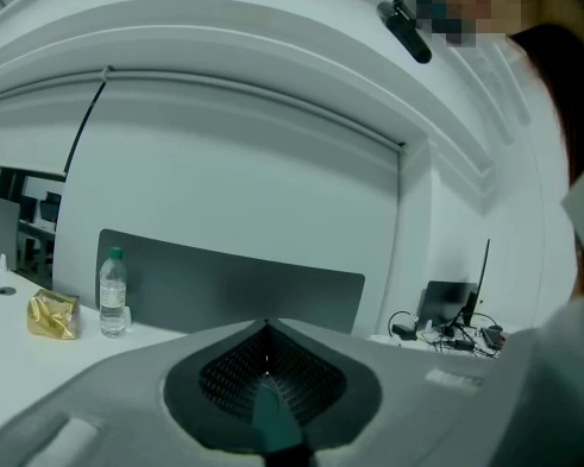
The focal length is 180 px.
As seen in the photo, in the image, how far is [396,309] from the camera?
88.4 cm

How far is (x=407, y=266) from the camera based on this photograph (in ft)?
2.931

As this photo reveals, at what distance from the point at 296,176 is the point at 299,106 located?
0.387 metres

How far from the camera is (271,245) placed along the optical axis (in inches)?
30.35

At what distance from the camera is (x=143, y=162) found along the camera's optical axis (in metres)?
0.586

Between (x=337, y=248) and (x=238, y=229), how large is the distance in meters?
0.479

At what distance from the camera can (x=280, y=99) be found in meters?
0.768

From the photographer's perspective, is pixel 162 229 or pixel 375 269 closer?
pixel 162 229

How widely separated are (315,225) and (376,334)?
75.2cm

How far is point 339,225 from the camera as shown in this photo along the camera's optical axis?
2.888 feet

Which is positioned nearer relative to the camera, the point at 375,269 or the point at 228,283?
the point at 228,283

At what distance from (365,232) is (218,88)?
1054 mm

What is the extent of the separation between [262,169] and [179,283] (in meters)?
0.573

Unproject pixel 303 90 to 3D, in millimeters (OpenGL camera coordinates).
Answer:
(76, 710, -757)

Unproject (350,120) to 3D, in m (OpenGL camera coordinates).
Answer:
(0.334, 0.621, -0.886)

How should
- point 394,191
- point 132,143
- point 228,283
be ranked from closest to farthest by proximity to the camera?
point 228,283 → point 132,143 → point 394,191

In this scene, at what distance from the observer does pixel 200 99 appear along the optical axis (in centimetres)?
66.3

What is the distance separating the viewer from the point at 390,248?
3.261 feet

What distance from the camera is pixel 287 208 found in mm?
794

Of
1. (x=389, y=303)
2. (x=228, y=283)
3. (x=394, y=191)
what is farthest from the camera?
(x=394, y=191)

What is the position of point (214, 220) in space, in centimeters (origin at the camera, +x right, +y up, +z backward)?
(-31.7, 5.4, -69.3)

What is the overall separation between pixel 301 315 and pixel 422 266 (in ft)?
2.309

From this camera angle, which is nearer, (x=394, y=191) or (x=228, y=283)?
(x=228, y=283)
